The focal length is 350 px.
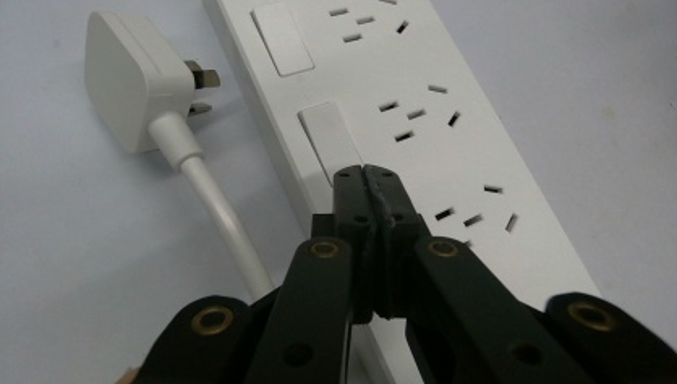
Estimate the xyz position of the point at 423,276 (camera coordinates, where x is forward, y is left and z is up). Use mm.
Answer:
(69, -17, -16)

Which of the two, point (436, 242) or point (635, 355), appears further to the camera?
point (436, 242)

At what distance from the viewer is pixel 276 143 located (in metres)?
0.122

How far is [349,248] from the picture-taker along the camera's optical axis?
7.2cm

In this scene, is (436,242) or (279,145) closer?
(436,242)

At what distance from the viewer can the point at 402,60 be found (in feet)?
0.446

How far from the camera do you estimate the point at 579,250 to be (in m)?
0.161

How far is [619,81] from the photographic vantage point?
0.200 metres

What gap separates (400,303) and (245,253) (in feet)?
0.150

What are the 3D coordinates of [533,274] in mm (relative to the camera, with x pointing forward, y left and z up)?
(123, -68, -29)

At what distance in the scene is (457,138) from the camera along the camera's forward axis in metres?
0.131

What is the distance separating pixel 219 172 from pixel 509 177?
110 millimetres

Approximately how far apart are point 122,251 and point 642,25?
31.1cm

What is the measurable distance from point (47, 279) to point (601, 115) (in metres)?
0.258

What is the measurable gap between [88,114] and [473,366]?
0.481 feet

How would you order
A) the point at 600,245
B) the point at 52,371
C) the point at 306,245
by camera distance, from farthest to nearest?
the point at 600,245
the point at 52,371
the point at 306,245

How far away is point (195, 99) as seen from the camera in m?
0.139

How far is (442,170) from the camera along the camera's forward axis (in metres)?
0.126

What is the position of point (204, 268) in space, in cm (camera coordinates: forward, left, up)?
(12.3, 4.7, -2.7)

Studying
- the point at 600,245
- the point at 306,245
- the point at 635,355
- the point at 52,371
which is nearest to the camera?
the point at 635,355

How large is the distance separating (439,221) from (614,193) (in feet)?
0.388

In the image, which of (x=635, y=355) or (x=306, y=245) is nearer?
(x=635, y=355)

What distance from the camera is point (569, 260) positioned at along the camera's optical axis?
0.128m
